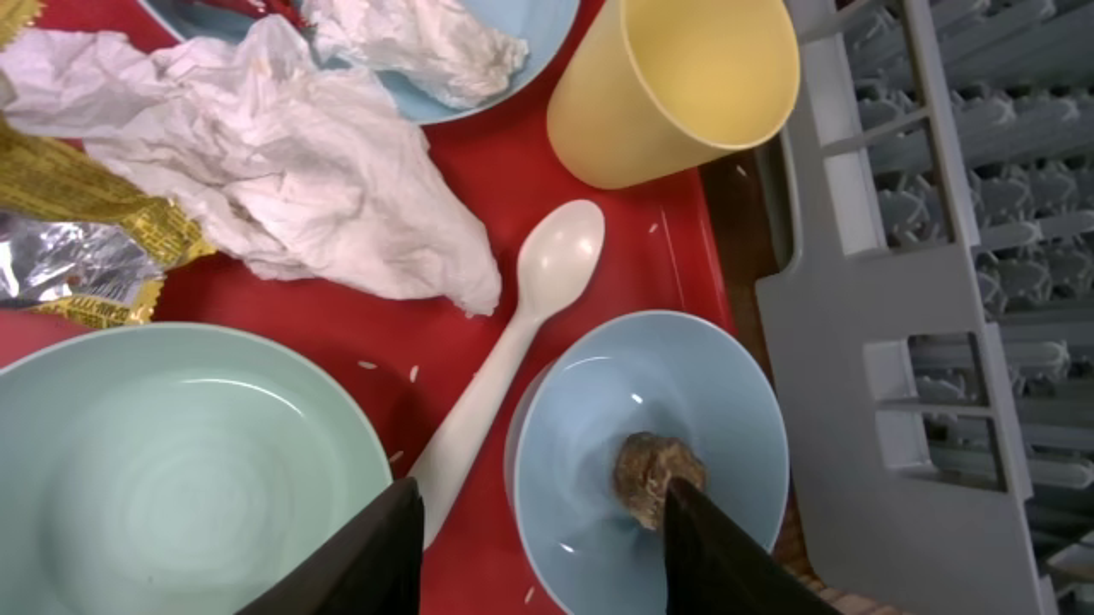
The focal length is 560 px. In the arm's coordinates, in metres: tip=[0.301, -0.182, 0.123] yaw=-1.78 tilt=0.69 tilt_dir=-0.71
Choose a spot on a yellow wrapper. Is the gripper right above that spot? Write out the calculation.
Yellow wrapper: pixel (70, 188)
Going straight down, the gripper lands at: (419, 438)
Error right in the picture ≈ -0.114 m
Error up in the picture ≈ 0.081 m
Picture right, in the arm's axes = (cos(yaw), sin(yaw)) = (cos(-1.78), sin(-1.78)) = (-0.208, -0.978)
Picture up, in the arm's axes = (-sin(yaw), cos(yaw)) = (0.978, -0.208)
Move = error right · picture right + error up · picture up = -0.114 · (-0.208, -0.978) + 0.081 · (0.978, -0.208) = (0.103, 0.095) m
New position = tip + move = (0.301, -0.182) + (0.103, 0.095) = (0.404, -0.087) m
Distance to move = √(0.103² + 0.095²) = 0.140 m
Lined up (within 0.02 m)? 0.140 ≥ 0.02, so no
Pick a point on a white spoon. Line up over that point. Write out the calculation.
White spoon: pixel (511, 342)
Going straight down, the gripper lands at: (419, 438)
Error right in the picture ≈ 0.033 m
Error up in the picture ≈ 0.038 m
Picture right, in the arm's axes = (cos(yaw), sin(yaw)) = (cos(-1.78), sin(-1.78)) = (-0.208, -0.978)
Picture up, in the arm's axes = (-sin(yaw), cos(yaw)) = (0.978, -0.208)
Move = error right · picture right + error up · picture up = 0.033 · (-0.208, -0.978) + 0.038 · (0.978, -0.208) = (0.030, -0.040) m
New position = tip + move = (0.301, -0.182) + (0.030, -0.040) = (0.331, -0.222) m
Distance to move = √(0.030² + (-0.040)²) = 0.050 m
Lined up before the move (within 0.02 m)? 0.050 ≥ 0.02, so no
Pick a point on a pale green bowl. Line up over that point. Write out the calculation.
Pale green bowl: pixel (154, 462)
Going straight down, the gripper lands at: (419, 438)
Error right in the picture ≈ -0.087 m
Error up in the picture ≈ -0.005 m
Picture right, in the arm's axes = (cos(yaw), sin(yaw)) = (cos(-1.78), sin(-1.78)) = (-0.208, -0.978)
Picture up, in the arm's axes = (-sin(yaw), cos(yaw)) = (0.978, -0.208)
Move = error right · picture right + error up · picture up = -0.087 · (-0.208, -0.978) + (-0.005) · (0.978, -0.208) = (0.013, 0.086) m
New position = tip + move = (0.301, -0.182) + (0.013, 0.086) = (0.314, -0.096) m
Distance to move = √(0.013² + 0.086²) = 0.087 m
Lined up before the move (within 0.02 m)? 0.087 ≥ 0.02, so no
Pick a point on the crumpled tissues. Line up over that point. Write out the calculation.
Crumpled tissues: pixel (293, 154)
Going straight down, the gripper lands at: (419, 438)
Error right in the picture ≈ -0.051 m
Error up in the picture ≈ 0.094 m
Picture right, in the arm's axes = (cos(yaw), sin(yaw)) = (cos(-1.78), sin(-1.78)) = (-0.208, -0.978)
Picture up, in the arm's axes = (-sin(yaw), cos(yaw)) = (0.978, -0.208)
Move = error right · picture right + error up · picture up = -0.051 · (-0.208, -0.978) + 0.094 · (0.978, -0.208) = (0.103, 0.030) m
New position = tip + move = (0.301, -0.182) + (0.103, 0.030) = (0.404, -0.152) m
Distance to move = √(0.103² + 0.030²) = 0.107 m
Lined up before the move (within 0.02 m)? 0.107 ≥ 0.02, so no
